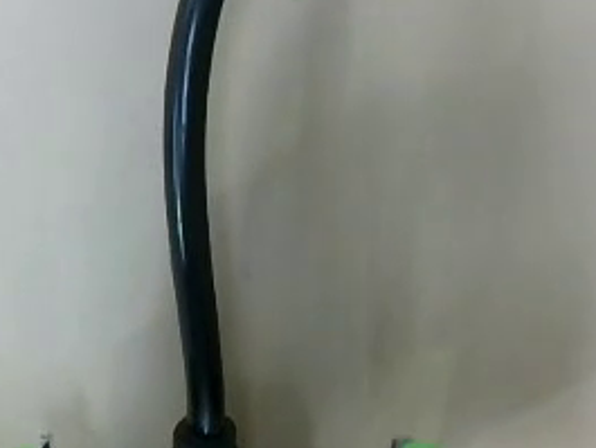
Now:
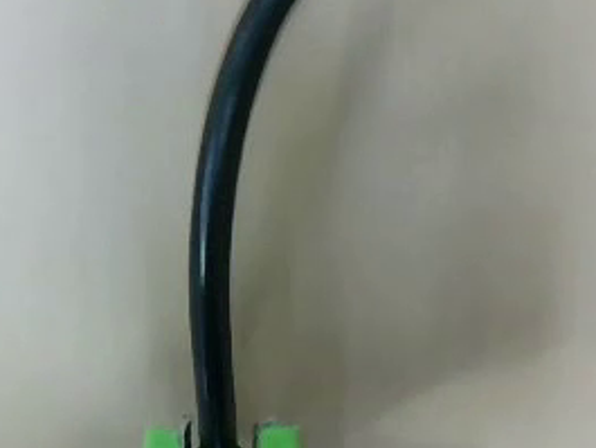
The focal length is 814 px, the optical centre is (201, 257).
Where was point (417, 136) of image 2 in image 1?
[241, 251]
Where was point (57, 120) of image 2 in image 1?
out of view
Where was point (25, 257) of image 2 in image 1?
out of view
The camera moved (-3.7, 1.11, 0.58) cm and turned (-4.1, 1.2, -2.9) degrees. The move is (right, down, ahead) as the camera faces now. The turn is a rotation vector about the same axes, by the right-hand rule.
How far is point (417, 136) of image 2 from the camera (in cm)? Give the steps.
Match in image 1: (241, 251)
Lens distortion: too large to triangulate
Depth: about 15.3 cm
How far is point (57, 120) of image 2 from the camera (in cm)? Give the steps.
Match in image 1: out of view, so can't triangulate
Depth: about 15.6 cm
